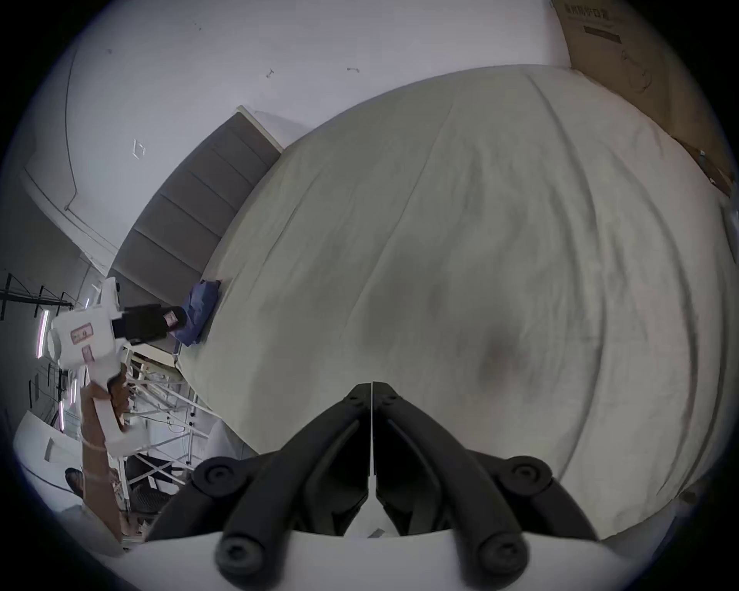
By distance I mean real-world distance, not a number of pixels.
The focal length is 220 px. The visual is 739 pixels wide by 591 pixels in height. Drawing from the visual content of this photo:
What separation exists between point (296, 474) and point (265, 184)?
36.57 inches

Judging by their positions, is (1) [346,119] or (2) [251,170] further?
(2) [251,170]

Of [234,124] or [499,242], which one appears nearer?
[499,242]

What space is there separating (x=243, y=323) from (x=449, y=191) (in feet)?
1.200

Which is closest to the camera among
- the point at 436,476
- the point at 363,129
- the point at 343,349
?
the point at 436,476

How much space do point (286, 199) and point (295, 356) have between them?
408 mm

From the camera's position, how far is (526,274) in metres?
0.149

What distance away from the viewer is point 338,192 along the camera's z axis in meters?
0.355

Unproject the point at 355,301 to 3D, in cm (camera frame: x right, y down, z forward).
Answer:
(-1.5, 0.6, 22.8)

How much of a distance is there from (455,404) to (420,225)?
0.180 meters

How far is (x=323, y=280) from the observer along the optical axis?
268 millimetres

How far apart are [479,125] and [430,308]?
0.335 m

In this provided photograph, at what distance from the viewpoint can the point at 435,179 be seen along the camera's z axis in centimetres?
24.9

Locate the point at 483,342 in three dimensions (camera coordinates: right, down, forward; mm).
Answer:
(85, 35, 147)

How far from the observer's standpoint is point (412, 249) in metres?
0.219

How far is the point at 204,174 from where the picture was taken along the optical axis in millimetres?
641

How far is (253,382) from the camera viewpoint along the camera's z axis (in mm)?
257

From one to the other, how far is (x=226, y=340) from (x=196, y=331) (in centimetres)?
14.6

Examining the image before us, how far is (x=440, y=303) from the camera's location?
17.9cm

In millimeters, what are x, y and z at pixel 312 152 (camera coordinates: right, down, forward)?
(-184, -461, 593)

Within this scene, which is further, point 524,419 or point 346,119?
point 346,119

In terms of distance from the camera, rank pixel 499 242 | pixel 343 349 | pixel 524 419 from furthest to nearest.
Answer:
1. pixel 343 349
2. pixel 499 242
3. pixel 524 419

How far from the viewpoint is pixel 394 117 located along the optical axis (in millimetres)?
432
